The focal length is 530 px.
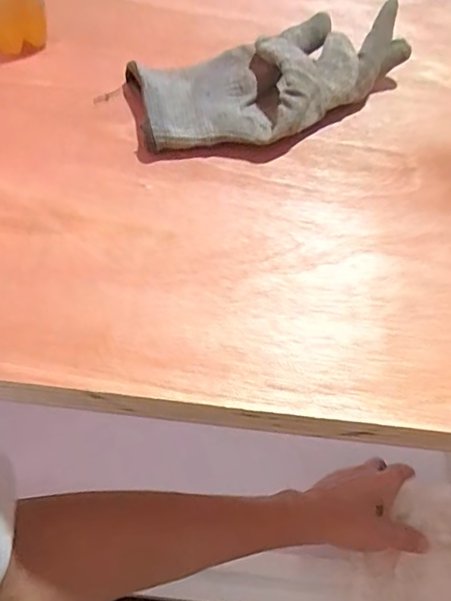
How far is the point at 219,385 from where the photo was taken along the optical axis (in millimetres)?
245

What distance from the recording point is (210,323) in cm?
26.6

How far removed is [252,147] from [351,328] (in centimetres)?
14.6

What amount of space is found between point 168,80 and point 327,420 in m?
0.260

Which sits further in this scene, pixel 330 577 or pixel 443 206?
pixel 330 577

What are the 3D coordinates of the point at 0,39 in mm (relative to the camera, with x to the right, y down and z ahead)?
(-176, -203, 427)

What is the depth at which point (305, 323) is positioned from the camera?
0.270 m

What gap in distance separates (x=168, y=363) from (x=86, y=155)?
0.168 metres

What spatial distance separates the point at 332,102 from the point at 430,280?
0.493ft

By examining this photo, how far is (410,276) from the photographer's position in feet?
0.968

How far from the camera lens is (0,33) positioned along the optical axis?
42.2cm

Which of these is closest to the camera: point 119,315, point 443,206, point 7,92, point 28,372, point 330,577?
point 28,372

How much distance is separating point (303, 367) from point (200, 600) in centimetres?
37.8

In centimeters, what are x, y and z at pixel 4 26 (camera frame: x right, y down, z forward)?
(-16.8, -20.8, 41.7)

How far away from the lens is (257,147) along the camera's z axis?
34.9 cm

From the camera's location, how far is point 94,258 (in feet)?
0.955

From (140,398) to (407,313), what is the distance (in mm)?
145

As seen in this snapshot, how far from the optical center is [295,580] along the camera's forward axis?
50.3 centimetres

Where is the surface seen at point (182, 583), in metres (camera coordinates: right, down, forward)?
(-0.042, 0.277, 0.500)

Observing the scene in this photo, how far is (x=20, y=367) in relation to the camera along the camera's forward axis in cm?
24.1

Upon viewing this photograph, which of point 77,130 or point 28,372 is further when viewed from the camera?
point 77,130

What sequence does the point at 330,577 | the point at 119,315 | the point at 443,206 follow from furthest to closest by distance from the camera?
the point at 330,577 > the point at 443,206 > the point at 119,315

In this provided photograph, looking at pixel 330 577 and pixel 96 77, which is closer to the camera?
pixel 96 77
